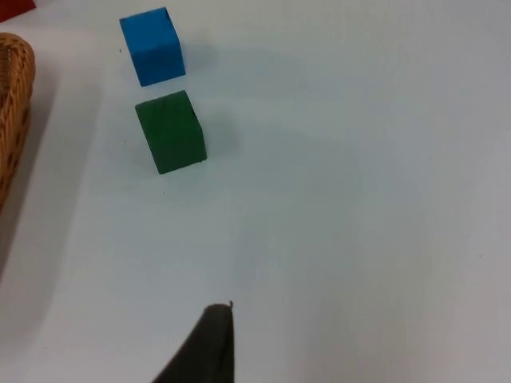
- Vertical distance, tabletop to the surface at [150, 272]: 0.0 centimetres.
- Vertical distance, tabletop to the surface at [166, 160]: 2.1 centimetres.
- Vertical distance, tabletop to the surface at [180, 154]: 2.4 centimetres.
